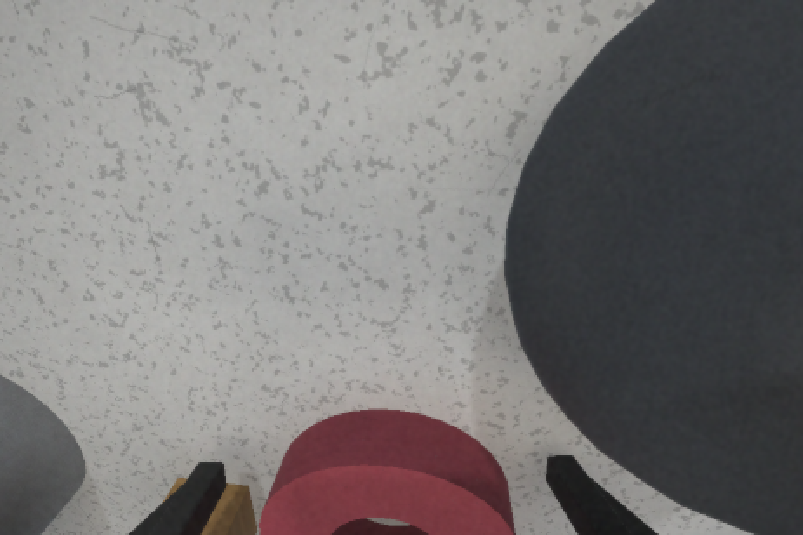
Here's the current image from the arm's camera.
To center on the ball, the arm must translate right.
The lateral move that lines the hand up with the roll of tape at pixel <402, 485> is 4 mm right.
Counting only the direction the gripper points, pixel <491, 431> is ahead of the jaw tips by 7 mm.
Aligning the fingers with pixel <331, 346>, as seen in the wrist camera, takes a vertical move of 33 mm up.
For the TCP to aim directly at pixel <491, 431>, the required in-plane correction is 29 mm right and 8 mm up.
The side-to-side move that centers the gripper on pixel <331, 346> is 14 mm left.
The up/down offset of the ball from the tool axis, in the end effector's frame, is 64 mm up.
